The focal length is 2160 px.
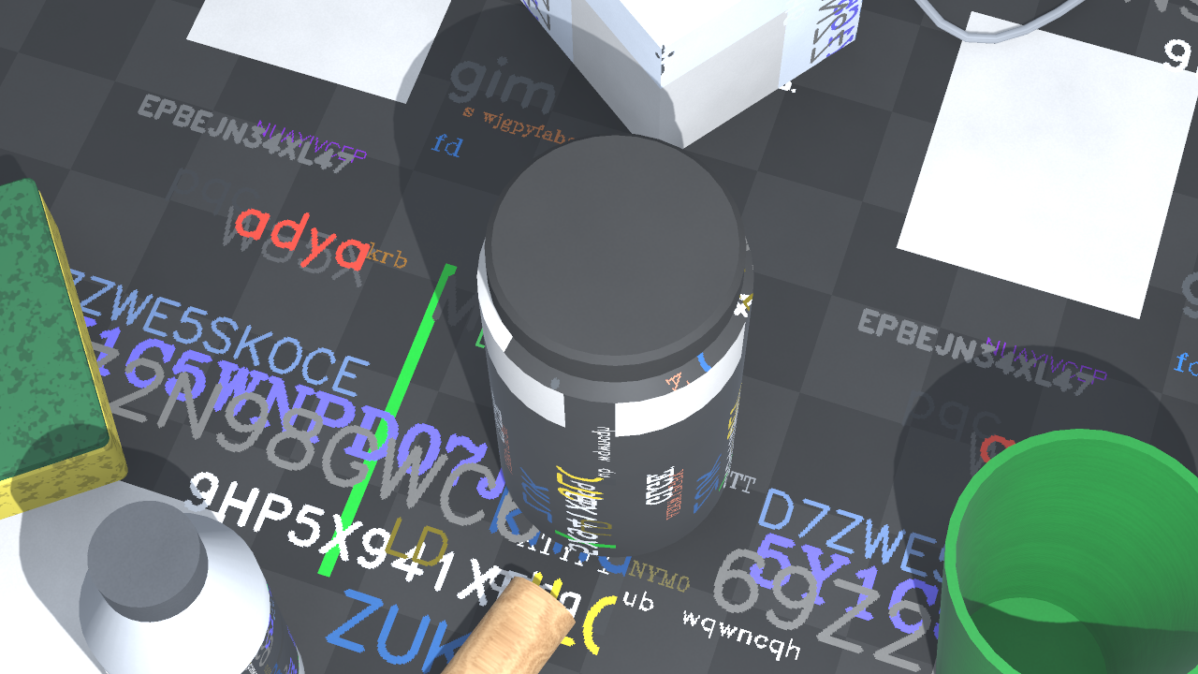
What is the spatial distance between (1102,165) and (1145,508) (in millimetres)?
183

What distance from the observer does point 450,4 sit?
80.0 cm

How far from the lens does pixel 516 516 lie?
0.715 metres

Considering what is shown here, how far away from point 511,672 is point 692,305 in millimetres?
154

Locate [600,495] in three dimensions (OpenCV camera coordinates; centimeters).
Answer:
(0.0, 4.8, 65.2)

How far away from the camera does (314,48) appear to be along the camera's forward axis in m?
0.793

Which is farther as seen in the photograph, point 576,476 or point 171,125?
point 171,125

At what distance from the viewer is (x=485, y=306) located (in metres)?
0.598

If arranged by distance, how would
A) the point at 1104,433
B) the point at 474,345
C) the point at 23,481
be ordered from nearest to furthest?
the point at 1104,433, the point at 23,481, the point at 474,345

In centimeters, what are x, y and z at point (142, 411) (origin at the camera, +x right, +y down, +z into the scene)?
(-15.5, 2.5, 73.2)

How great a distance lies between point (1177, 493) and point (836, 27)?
0.239 metres

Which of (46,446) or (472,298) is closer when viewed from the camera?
(46,446)

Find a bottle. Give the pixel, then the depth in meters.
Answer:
(180, 598), 0.574 meters

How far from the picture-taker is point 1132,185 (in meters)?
0.766

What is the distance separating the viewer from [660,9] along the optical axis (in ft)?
2.318

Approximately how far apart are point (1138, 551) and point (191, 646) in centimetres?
27.8

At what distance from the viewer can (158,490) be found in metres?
0.720

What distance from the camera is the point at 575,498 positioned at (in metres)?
0.659
